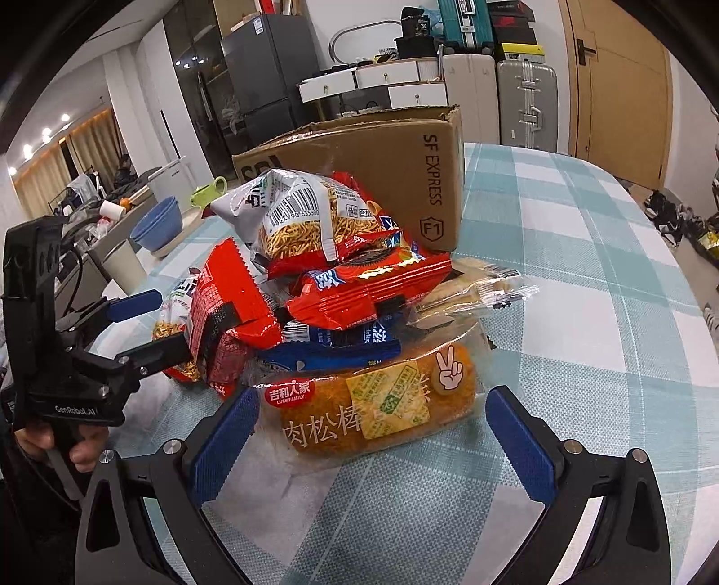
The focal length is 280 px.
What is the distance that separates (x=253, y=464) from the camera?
0.446ft

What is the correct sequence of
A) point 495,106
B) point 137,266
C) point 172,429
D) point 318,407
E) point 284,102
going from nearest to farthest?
point 318,407 < point 172,429 < point 137,266 < point 495,106 < point 284,102

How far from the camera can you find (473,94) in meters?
1.194

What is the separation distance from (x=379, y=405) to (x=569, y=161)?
1.952 ft

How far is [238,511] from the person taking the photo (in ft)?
0.376

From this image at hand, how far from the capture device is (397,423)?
0.119m

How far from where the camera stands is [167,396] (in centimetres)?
17.8

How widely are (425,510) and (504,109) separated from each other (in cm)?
186.1

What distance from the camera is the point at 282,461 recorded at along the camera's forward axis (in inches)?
5.33

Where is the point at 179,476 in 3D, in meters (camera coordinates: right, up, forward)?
(-0.051, -0.043, 0.050)

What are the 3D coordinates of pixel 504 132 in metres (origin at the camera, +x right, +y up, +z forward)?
(0.821, 1.111, 1.308)

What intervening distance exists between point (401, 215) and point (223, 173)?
3.179 meters

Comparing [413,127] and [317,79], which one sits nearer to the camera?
[413,127]

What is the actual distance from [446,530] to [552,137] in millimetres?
1927

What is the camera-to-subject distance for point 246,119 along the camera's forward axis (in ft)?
5.799

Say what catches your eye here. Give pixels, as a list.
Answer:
- orange clear-wrapped bread roll (382,405)

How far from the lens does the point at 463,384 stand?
121 mm

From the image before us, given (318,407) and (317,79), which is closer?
(318,407)
